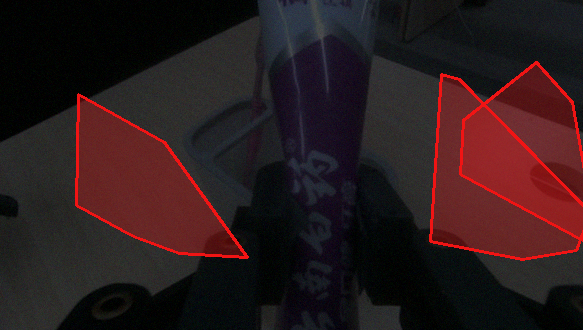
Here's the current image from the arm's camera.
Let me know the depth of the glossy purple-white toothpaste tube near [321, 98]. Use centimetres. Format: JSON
{"value_cm": 8.1}

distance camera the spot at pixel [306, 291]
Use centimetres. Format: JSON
{"value_cm": 8.1}

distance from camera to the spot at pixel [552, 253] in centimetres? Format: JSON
{"value_cm": 27.6}

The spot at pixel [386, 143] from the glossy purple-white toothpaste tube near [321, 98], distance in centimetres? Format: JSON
{"value_cm": 31.1}

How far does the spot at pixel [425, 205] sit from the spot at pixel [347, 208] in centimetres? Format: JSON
{"value_cm": 26.2}

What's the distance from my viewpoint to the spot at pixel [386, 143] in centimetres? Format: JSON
{"value_cm": 37.5}

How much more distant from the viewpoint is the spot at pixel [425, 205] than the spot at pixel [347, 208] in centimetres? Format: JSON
{"value_cm": 23.3}

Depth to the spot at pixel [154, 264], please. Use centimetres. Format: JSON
{"value_cm": 30.1}

